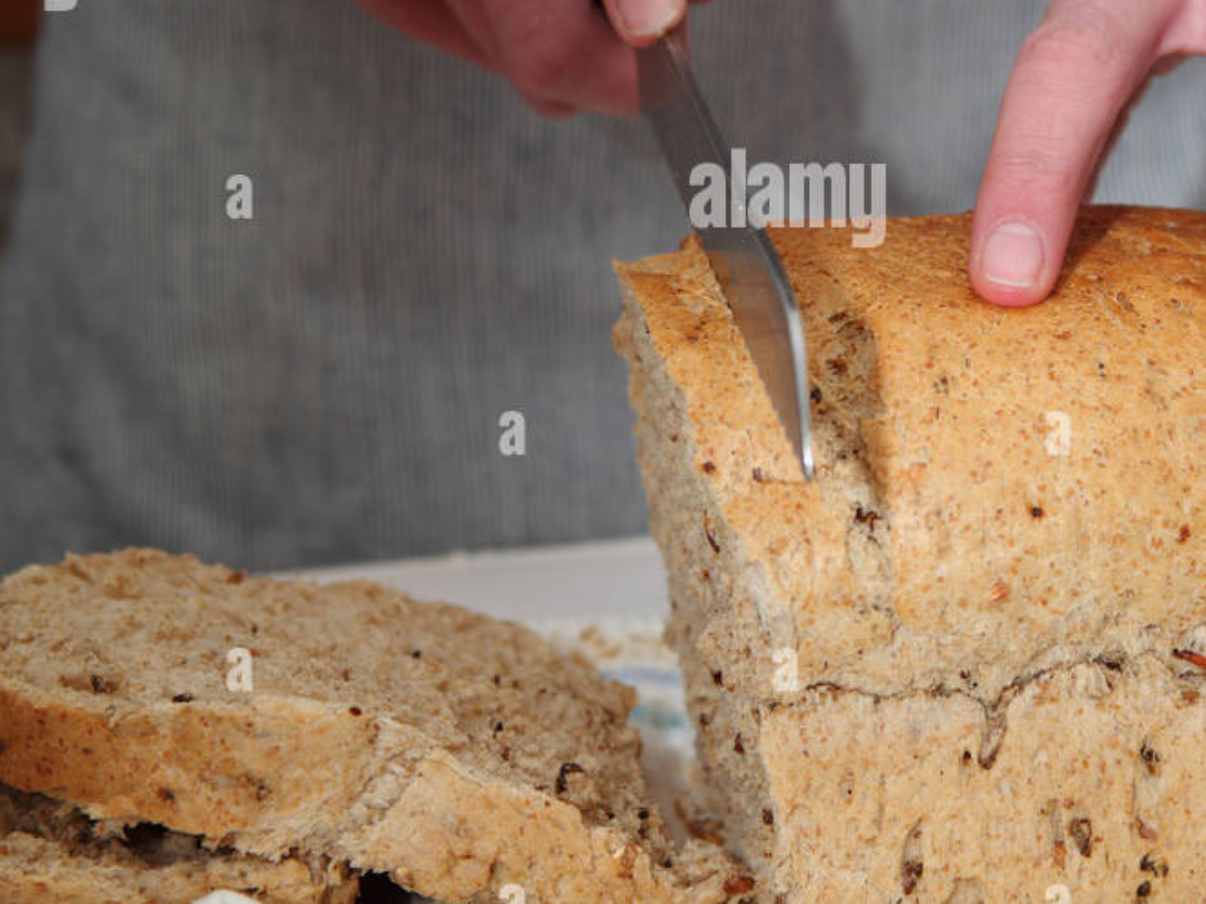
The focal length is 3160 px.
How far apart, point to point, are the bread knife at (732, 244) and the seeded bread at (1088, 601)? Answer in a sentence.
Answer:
A string stretched from the bread knife at (732, 244) to the seeded bread at (1088, 601) would measure 4.0 in.
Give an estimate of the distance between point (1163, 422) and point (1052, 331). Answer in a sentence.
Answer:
The 3D distance between point (1163, 422) and point (1052, 331) comes to 1.2 in.
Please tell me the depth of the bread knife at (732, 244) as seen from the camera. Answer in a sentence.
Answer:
The camera sees the bread knife at (732, 244) at a depth of 25.3 in.
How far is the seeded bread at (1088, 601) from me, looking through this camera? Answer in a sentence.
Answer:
The z-distance from the camera to the seeded bread at (1088, 601) is 24.9 in.
